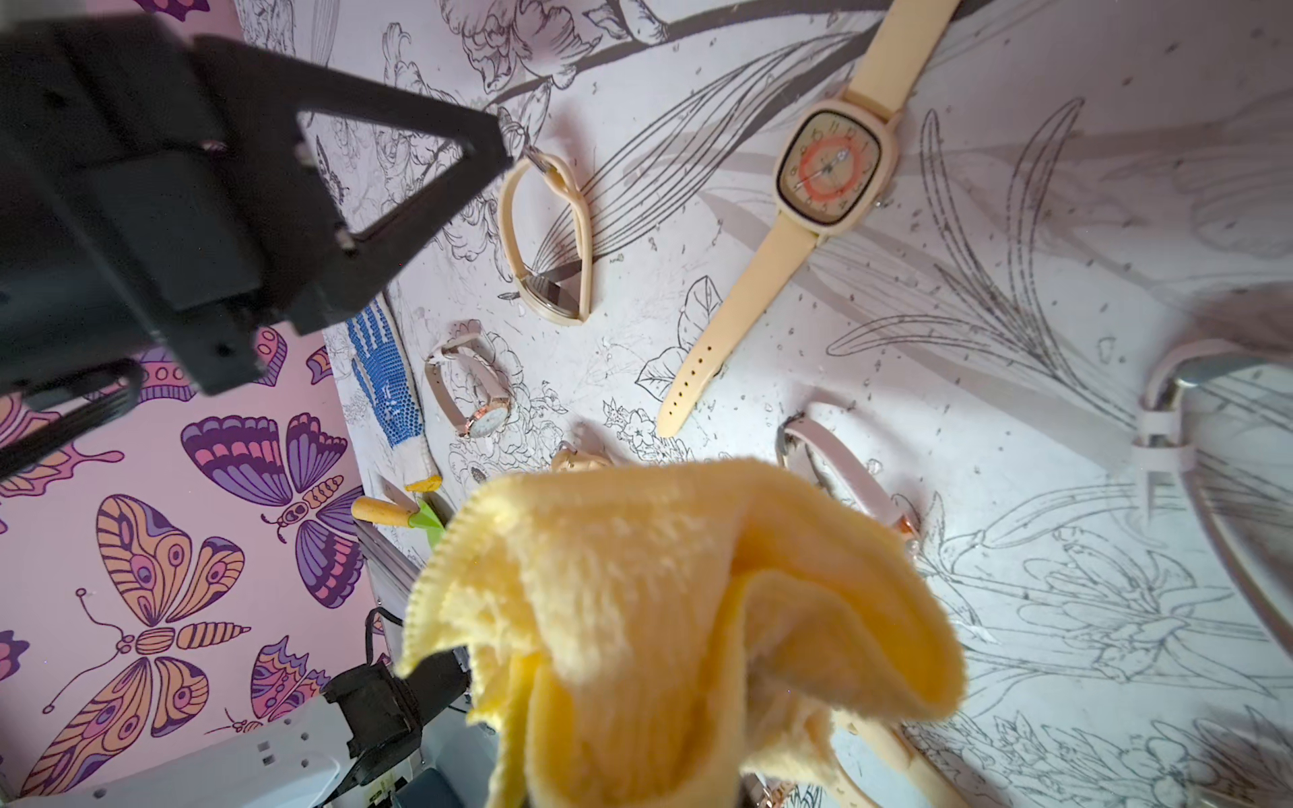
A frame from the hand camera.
Moving the dial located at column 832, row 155 and the watch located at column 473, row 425 only sideways so that one eclipses the other as seen from the camera, which gets eclipsed, the dial or the watch? Answer: The watch.
Were both items moved onto the same ray from the camera without changing their distances, which would be the occluder, the dial or the watch? Answer: The dial.
To slide the dial away from the watch, which way do I push it, left or right, from the camera's view? Answer: Right.
A box must be placed so both the watch and the dial are to its left in the image. Which one should it sit just beside, the dial or the watch? Answer: The dial.
